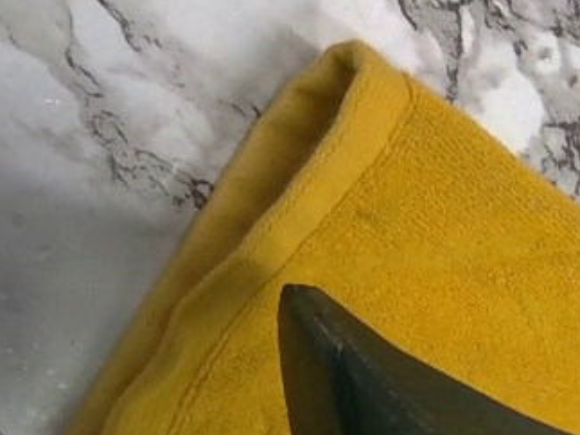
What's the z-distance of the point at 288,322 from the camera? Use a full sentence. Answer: From the lens, the point at 288,322 is about 0.149 m away.
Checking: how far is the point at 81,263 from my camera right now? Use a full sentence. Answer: From the viewpoint of this photo, the point at 81,263 is 0.154 m away.
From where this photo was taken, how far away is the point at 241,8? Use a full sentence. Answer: The point at 241,8 sits 0.161 m from the camera.
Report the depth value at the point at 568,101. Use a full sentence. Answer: The range from the camera to the point at 568,101 is 0.209 m.
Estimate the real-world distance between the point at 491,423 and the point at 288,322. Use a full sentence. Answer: The actual distance between the point at 491,423 and the point at 288,322 is close to 0.065 m.
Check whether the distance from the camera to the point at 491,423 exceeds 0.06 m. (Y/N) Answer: Y.
